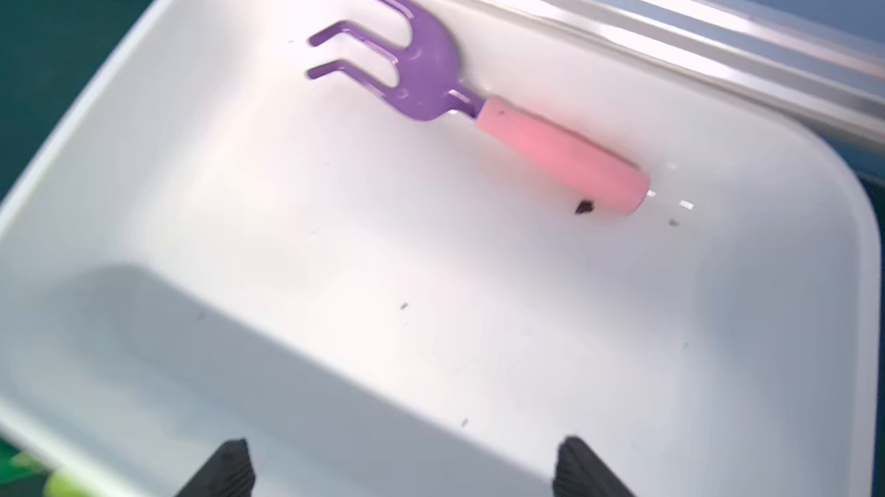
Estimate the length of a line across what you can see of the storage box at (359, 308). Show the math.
Actual size ≈ 35.7 cm
Edges: (14, 187), (871, 488)
Size in pixels = √((871 − 14)² + (488 − 187)²) = 908 px
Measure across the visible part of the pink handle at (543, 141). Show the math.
Actual size ≈ 10.0 cm
Edges: (483, 104), (641, 201)
Size in pixels = √((641 − 483)² + (201 − 104)²) = 185 px
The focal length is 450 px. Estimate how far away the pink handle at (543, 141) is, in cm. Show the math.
Distance = focal length × actual size ÷ size in pixels = 450 × 10.0 ÷ 185 = 24.3 cm
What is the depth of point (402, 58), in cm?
25.6
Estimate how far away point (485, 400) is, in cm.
23.8
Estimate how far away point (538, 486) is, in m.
0.23
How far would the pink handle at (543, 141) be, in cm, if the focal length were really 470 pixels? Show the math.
Distance = focal length × actual size ÷ size in pixels = 470 × 10.0 ÷ 185 = 25.4 cm
